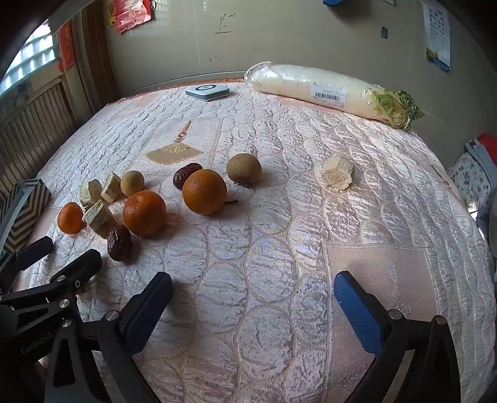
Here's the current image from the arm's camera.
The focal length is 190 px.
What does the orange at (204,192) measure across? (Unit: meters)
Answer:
0.032 meters
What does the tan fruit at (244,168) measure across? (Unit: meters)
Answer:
0.029 meters
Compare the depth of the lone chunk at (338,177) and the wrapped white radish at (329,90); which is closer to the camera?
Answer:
The lone chunk
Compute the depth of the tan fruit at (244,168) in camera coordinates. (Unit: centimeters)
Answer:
14.4 centimeters
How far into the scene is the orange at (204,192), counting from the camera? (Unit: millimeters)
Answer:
123 millimeters
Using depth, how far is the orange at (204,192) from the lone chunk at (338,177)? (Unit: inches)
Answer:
4.3 inches
